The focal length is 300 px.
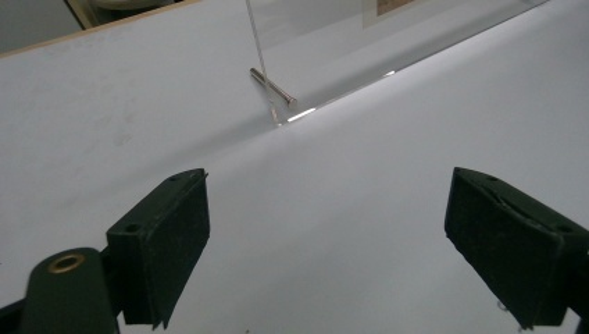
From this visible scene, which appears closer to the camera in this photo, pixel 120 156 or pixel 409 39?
pixel 120 156

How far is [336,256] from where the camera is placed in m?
0.162

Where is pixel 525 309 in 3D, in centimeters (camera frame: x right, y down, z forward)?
(5.0, 3.1, 6.5)

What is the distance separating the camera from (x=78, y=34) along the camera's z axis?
34.1 cm

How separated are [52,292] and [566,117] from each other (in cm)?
29.4

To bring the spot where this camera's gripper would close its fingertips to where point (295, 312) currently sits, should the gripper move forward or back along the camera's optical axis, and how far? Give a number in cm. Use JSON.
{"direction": "forward", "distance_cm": 3.3}

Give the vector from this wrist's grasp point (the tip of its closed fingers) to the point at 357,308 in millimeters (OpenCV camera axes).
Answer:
(21, 61, 33)

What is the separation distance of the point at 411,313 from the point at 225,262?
97 millimetres

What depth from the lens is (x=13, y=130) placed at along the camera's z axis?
0.236 metres

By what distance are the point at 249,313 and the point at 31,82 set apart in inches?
11.49

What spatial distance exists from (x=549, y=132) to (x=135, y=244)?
25.8cm

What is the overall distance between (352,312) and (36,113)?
0.285 meters

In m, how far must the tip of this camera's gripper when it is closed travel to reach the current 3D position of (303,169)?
0.085

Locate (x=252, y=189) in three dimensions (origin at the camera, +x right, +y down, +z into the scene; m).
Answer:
(-0.027, 0.014, 0.190)

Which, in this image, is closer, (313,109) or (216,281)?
(216,281)

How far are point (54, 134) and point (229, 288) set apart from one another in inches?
7.52

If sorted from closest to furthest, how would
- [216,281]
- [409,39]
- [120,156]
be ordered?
[216,281] < [120,156] < [409,39]

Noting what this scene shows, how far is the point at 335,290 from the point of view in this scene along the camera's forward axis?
5.98 inches

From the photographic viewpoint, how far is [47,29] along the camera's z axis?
3.409 feet

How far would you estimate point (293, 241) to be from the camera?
168 millimetres

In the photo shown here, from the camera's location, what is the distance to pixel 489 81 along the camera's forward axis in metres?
0.242

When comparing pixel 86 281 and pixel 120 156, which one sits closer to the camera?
pixel 86 281

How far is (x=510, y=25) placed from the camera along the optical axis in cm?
28.9

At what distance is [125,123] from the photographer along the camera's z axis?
0.233 m

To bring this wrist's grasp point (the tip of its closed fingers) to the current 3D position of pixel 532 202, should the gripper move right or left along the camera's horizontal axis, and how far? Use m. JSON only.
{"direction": "right", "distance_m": 0.049}

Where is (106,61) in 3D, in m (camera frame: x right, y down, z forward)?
(-0.181, -0.101, 0.286)

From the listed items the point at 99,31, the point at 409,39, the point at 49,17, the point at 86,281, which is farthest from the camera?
the point at 49,17
